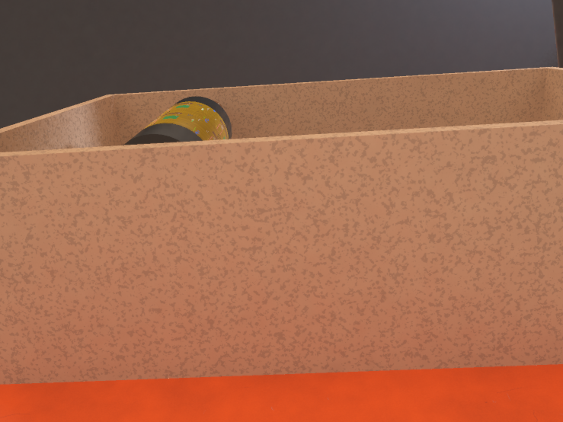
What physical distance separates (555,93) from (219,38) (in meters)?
0.59

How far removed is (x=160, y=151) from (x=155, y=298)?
0.341 feet

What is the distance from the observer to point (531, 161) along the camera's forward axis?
1.028ft

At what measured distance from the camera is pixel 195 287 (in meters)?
0.34

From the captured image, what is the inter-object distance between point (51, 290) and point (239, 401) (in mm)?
149

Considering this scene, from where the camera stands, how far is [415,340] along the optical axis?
0.36 metres

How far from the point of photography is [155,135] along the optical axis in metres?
0.38

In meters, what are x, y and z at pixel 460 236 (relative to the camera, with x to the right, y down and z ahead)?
(0.116, 0.016, 0.330)

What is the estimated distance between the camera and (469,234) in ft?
1.08

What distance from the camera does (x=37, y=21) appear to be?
83.4 cm

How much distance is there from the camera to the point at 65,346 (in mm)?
363

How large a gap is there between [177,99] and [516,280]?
19.55 inches

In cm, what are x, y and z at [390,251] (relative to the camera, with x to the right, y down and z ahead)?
(7.1, 2.7, 33.4)

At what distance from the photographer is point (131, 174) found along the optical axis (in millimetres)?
320

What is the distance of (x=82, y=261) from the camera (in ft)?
1.12

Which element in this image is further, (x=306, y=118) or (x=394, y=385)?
(x=306, y=118)

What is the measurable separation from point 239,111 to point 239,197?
0.39 m

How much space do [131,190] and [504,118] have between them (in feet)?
1.80

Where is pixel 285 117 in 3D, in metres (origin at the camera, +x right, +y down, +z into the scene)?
(0.005, -0.127, 0.691)

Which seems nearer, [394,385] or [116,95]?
[394,385]
